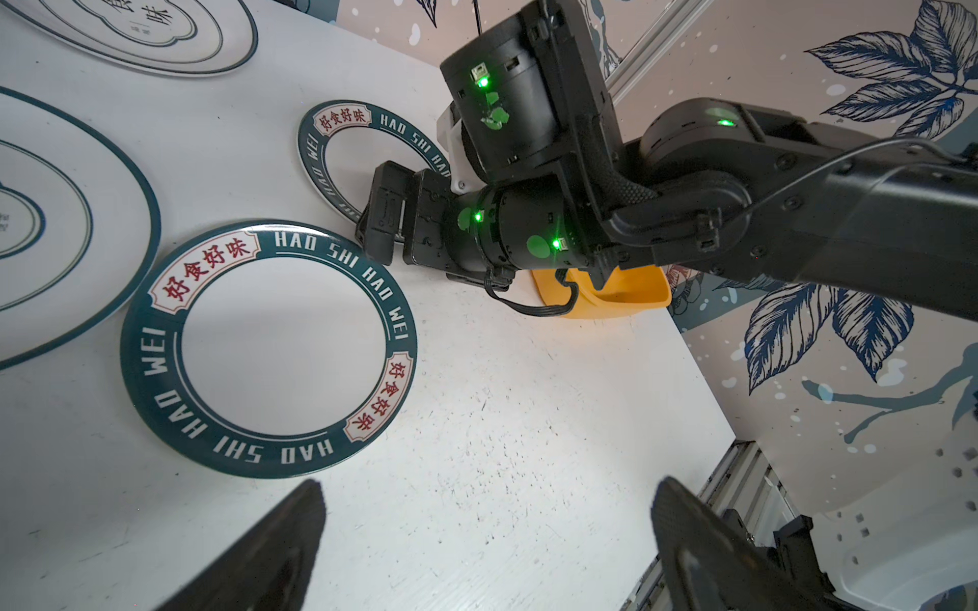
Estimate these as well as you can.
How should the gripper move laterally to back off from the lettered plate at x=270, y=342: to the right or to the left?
right
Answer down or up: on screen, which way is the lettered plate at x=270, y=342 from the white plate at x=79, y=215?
down
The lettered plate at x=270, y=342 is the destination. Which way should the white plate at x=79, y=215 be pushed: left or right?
right
